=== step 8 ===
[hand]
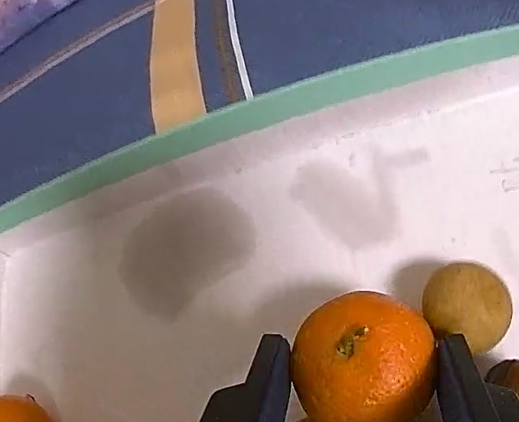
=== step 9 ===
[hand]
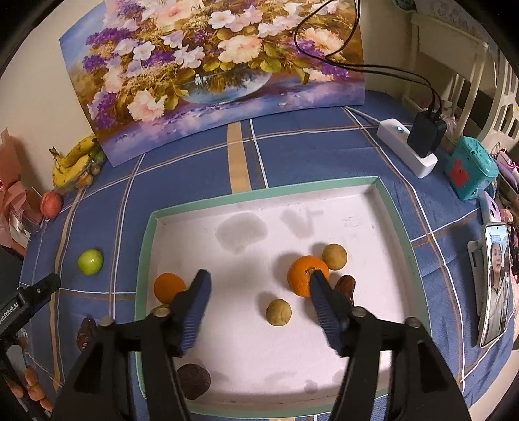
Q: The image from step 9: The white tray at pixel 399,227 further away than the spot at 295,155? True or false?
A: false
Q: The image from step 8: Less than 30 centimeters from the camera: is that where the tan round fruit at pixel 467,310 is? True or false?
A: true
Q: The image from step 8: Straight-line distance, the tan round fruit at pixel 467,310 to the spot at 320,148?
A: roughly 8.7 centimeters
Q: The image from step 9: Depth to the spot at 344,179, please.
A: Its depth is about 20.8 centimeters.
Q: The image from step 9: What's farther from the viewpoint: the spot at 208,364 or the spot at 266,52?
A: The spot at 266,52 is deeper.
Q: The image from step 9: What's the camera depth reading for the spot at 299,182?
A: Roughly 24.5 centimeters.
